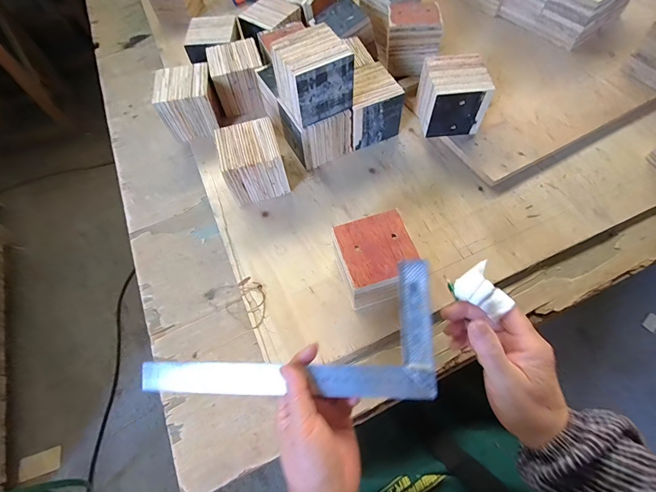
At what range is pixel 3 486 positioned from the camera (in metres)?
0.838

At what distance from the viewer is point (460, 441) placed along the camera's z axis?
1.500 ft

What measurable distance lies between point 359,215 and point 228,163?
0.705 ft

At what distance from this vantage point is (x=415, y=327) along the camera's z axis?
0.313 metres

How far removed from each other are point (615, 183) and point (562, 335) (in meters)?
0.727

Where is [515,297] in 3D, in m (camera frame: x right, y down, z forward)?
(0.267, 0.073, 0.482)

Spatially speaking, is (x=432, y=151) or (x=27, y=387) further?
(x=27, y=387)

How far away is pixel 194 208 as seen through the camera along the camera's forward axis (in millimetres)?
596

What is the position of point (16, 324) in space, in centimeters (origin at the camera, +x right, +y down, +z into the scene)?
(-99.1, 24.8, 107.8)

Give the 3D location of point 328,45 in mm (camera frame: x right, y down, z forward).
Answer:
(0, -277, 470)

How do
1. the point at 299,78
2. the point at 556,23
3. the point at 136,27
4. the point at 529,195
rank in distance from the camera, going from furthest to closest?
the point at 136,27 > the point at 556,23 > the point at 529,195 > the point at 299,78

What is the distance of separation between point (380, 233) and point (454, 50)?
59.2cm

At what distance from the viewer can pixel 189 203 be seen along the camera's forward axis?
1.976 feet

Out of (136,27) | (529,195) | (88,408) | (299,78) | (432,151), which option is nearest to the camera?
(299,78)

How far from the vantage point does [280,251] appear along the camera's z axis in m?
0.527

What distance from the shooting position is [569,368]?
3.508ft

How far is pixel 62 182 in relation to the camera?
152.9 centimetres

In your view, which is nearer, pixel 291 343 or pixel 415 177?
pixel 291 343

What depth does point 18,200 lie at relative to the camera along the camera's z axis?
144.8cm

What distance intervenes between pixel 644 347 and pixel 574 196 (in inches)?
37.16

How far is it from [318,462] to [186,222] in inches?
17.35

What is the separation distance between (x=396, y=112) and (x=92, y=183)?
148.7cm

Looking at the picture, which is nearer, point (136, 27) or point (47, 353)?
point (136, 27)
